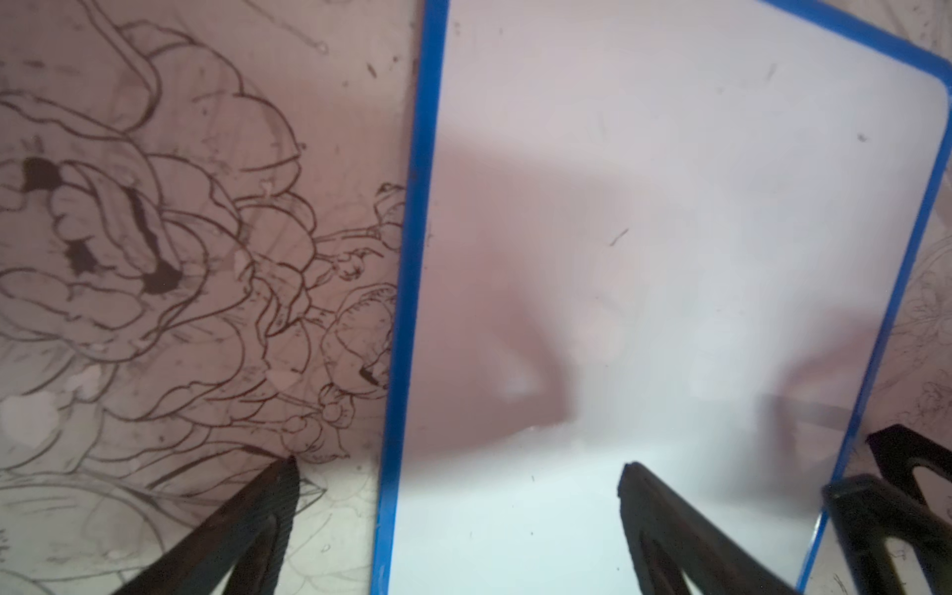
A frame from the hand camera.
Relative to the jaws, the side-to-side position of the blue-framed whiteboard at (854, 28) is 5.3 in right.
In the photo, the blue-rimmed rectangular whiteboard at (676, 166) is found to the right of the gripper.
Ignoring sideways offset, the blue-framed whiteboard at (854, 28) is ahead of the fingertips along the gripper's axis by 3.0 in.
Along the tool axis, the blue-rimmed rectangular whiteboard at (676, 166) sits beyond the tool tip by 1.9 in.
